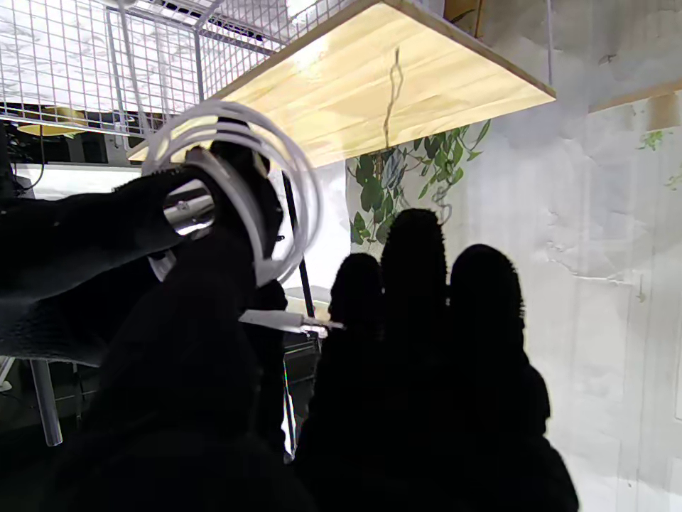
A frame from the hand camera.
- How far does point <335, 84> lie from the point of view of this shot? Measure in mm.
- 277 mm
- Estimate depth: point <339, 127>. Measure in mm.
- 392 mm
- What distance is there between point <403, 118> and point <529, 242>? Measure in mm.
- 311 mm
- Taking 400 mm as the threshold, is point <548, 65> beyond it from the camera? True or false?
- True
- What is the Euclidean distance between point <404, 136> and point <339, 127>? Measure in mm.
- 98 mm
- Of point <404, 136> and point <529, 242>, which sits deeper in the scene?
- Point <529, 242>
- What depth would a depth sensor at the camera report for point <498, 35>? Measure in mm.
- 636 mm
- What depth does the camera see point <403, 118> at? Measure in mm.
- 385 mm
